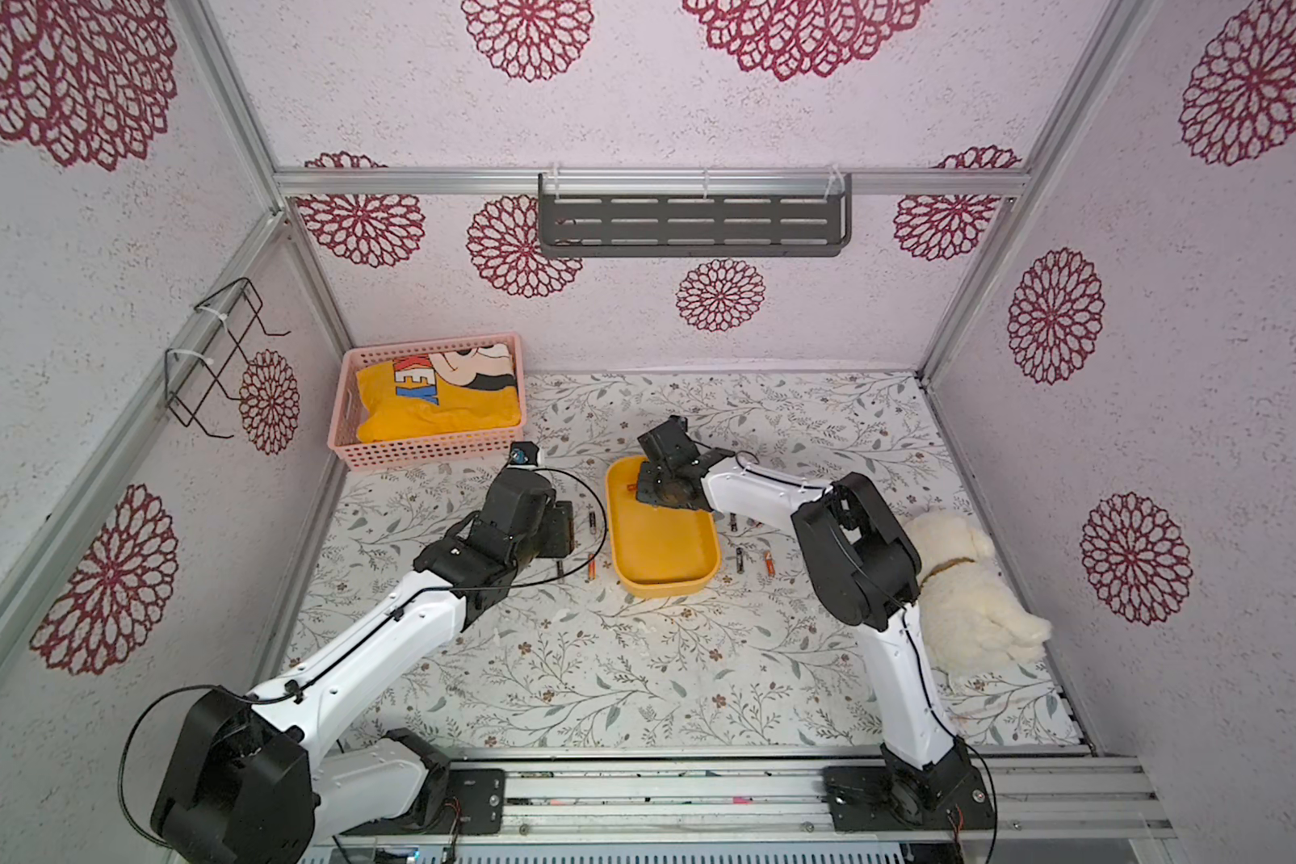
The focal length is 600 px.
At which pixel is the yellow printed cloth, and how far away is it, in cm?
(471, 384), 113.2 cm
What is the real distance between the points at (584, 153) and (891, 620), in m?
0.776
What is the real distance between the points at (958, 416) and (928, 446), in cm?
13.1
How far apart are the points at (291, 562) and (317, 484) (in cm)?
16.4
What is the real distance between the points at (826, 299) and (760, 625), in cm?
63.5
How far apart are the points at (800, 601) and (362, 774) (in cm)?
64.5
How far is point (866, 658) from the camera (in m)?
0.640
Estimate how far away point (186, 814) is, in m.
0.420
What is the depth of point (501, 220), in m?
1.024
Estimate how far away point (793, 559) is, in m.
0.978
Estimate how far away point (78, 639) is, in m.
0.627
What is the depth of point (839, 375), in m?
1.249
